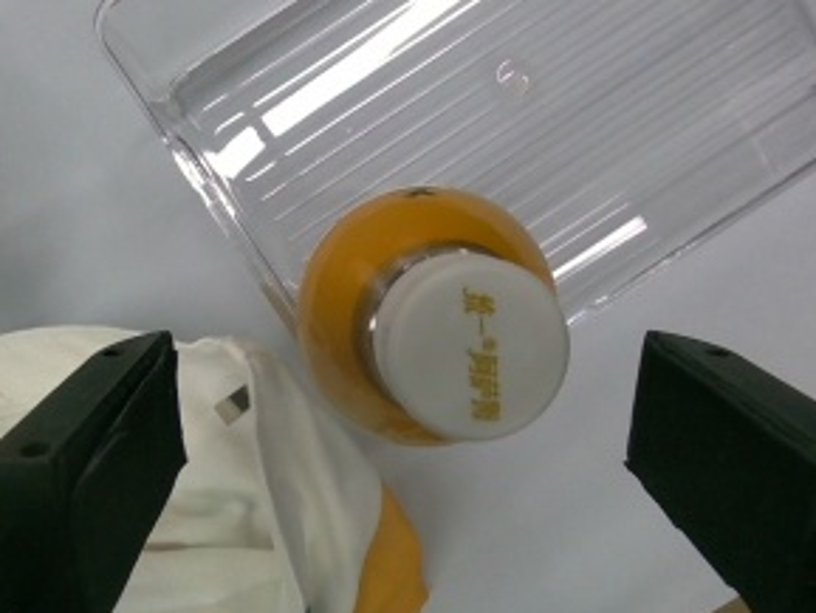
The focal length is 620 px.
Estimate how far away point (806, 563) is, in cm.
6.7
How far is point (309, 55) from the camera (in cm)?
24.9
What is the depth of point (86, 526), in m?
0.069
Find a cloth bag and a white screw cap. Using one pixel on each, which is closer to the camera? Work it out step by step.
Cloth bag: pixel (328, 603), depth ≈ 19.0 cm
White screw cap: pixel (470, 331), depth ≈ 9.6 cm
Comparison: 9.6 < 19.0
Closer: white screw cap
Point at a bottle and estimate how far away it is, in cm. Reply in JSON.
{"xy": [433, 331], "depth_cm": 9.6}
